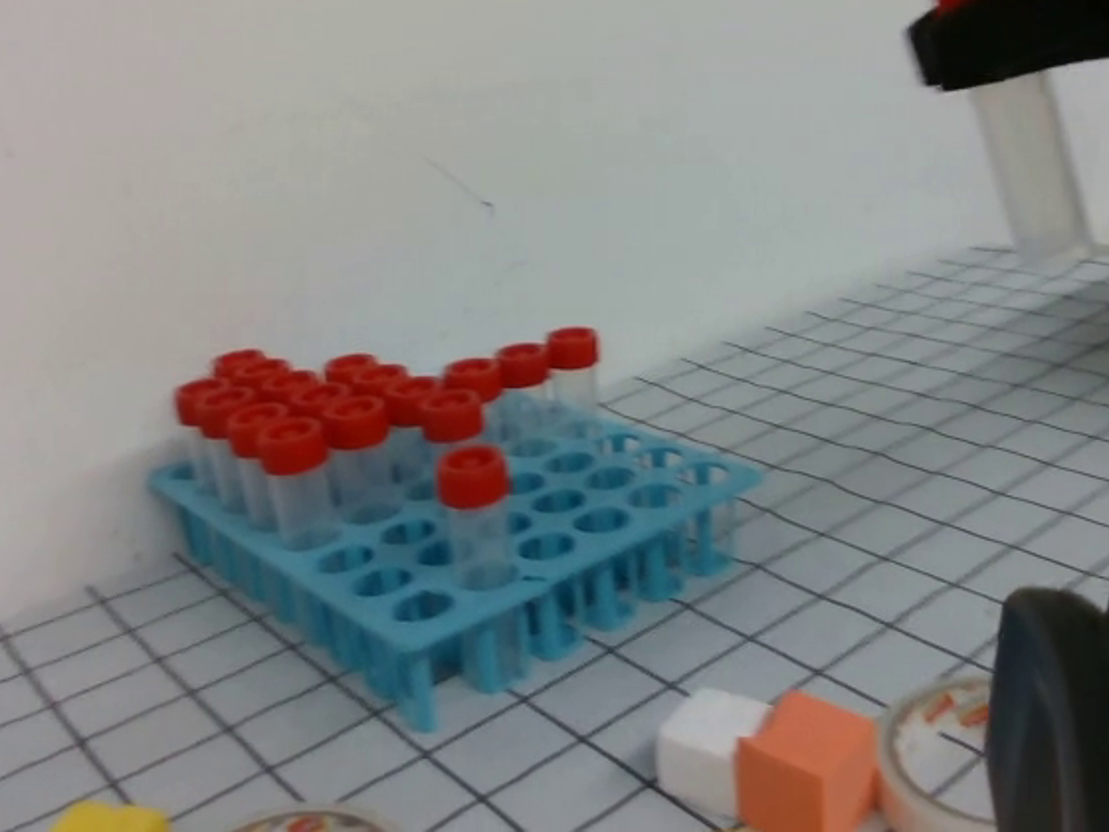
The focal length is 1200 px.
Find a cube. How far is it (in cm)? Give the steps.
Position in the image: (705, 728)
Opposite edges: (659, 732), (733, 756)
Span in the image = √((733 - 659)² + (756 - 732)²) = 78 px
Actual span ≈ 2.8 cm
Distance from the camera = focal length × actual span / span in the image = 1200 × 2.8 / 78 = 43.1 cm
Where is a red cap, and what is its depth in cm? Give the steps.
Position in the image: (472, 476)
Opposite edges: (436, 477), (507, 477)
Span in the image = 507 - 436 = 71 px
Actual span ≈ 2.8 cm
Distance from the camera = focal length × actual span / span in the image = 1200 × 2.8 / 71 = 47.3 cm
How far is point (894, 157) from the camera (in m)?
1.081
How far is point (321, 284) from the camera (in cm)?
71.8
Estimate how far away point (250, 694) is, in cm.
52.3
